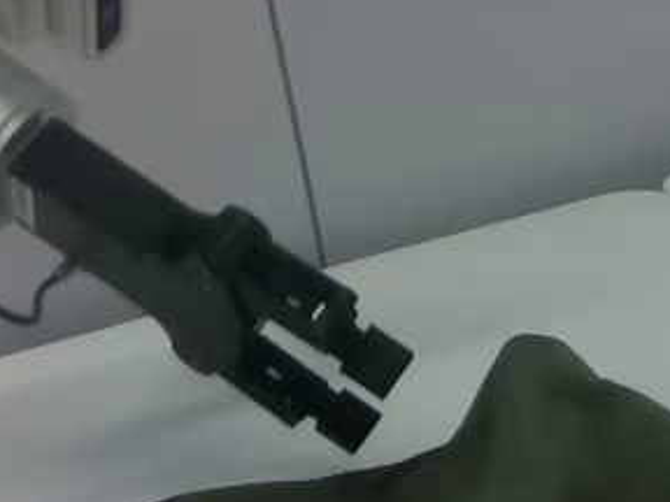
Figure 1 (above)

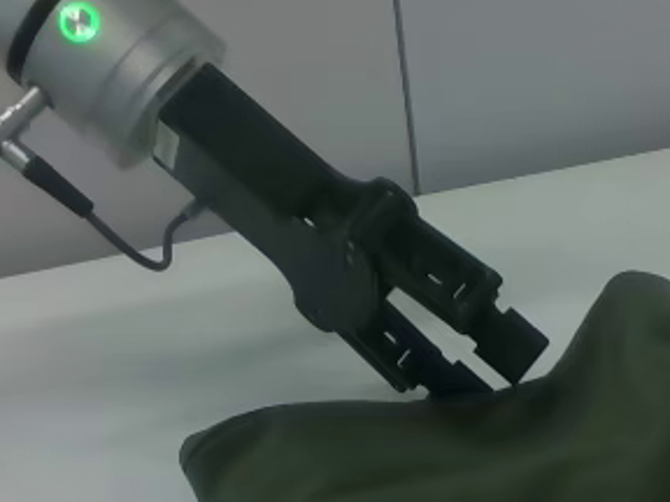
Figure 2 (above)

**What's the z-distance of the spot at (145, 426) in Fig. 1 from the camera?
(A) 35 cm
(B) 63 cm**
(B)

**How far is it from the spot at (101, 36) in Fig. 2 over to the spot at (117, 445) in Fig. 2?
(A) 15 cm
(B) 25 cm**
(A)

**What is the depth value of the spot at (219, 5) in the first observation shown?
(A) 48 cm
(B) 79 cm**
(B)

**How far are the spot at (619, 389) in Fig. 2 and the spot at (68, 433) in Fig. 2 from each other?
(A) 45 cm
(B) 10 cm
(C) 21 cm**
(C)

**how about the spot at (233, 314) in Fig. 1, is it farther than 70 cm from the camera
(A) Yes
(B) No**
(B)

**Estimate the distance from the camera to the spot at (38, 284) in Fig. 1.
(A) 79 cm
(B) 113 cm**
(A)

